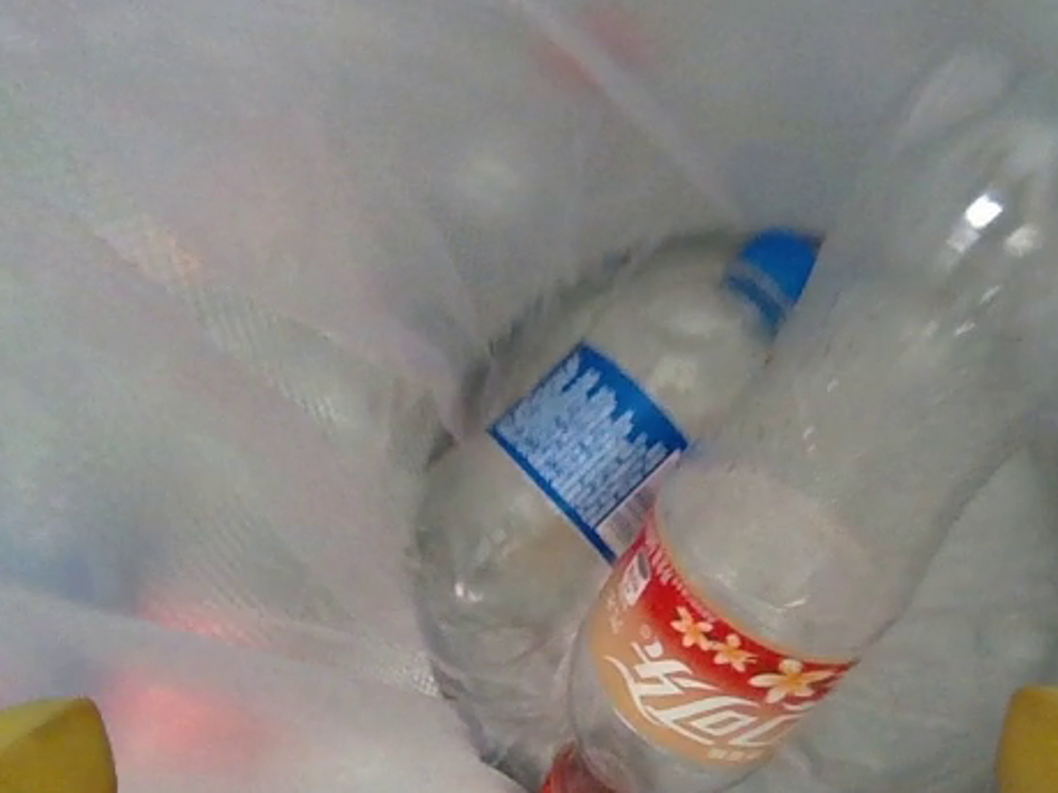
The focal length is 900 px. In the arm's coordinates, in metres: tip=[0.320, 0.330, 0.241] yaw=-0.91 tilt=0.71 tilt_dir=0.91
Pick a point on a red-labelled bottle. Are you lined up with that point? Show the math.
Red-labelled bottle: pixel (729, 651)
Spot straight below the gripper: (673, 666)
Error right in the image ≈ 0.014 m
Error up in the image ≈ 0.004 m
Image right, in the arm's axes = (cos(yaw), sin(yaw)) = (cos(-0.91), sin(-0.91)) = (0.614, -0.790)
Image up, in the arm's axes = (-sin(yaw), cos(yaw)) = (0.790, 0.614)
Move = error right · image right + error up · image up = 0.014 · (0.614, -0.790) + 0.004 · (0.790, 0.614) = (0.012, -0.009) m
Target = tip + move = (0.320, 0.330) + (0.012, -0.009) = (0.332, 0.321) m
Length of the move = √(0.012² + (-0.009)²) = 0.015 m
Lined up (within 0.02 m)? 0.015 < 0.02, so yes
